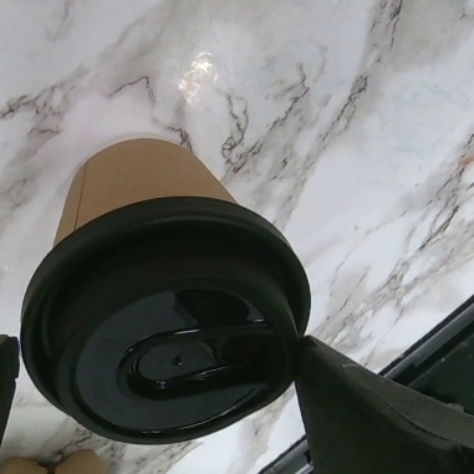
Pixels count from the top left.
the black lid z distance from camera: 11.6 centimetres.
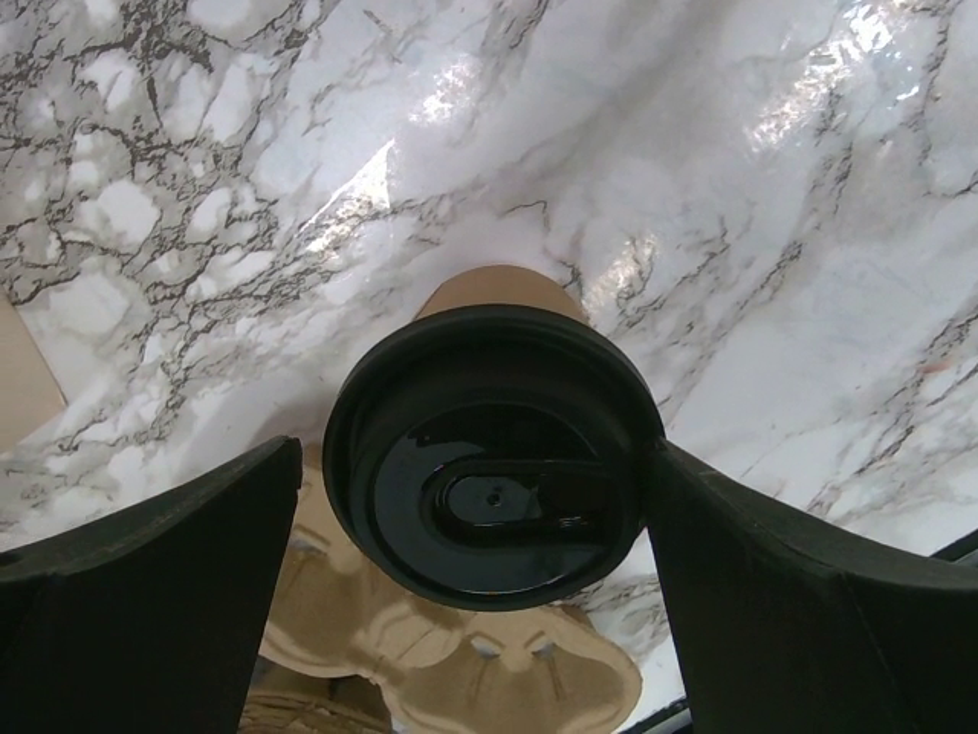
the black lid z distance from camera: 13.5 centimetres.
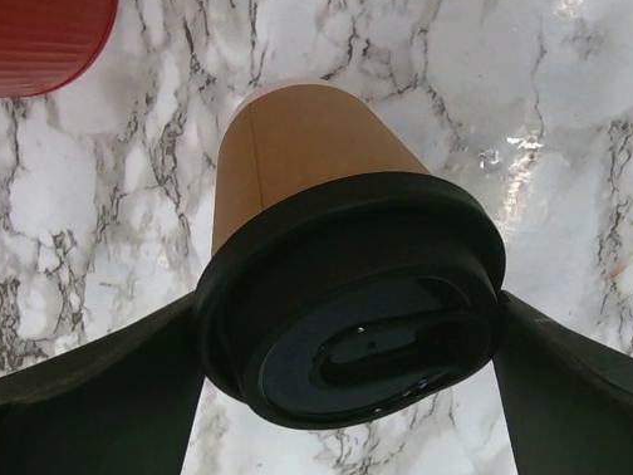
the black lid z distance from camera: 11.0 centimetres.
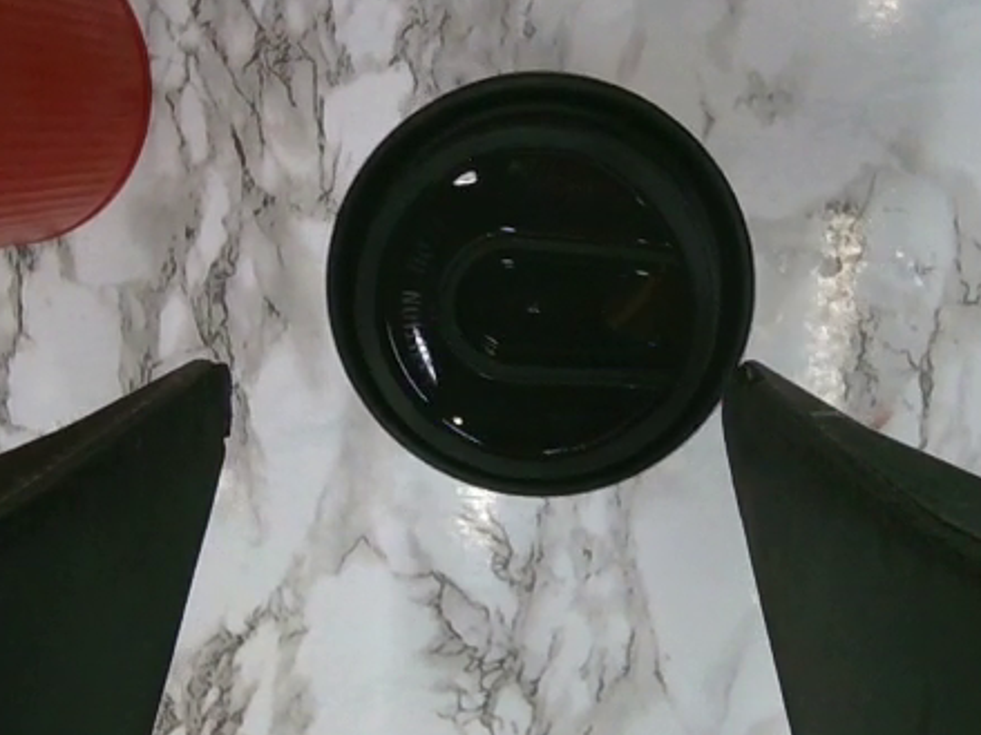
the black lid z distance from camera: 16.8 centimetres.
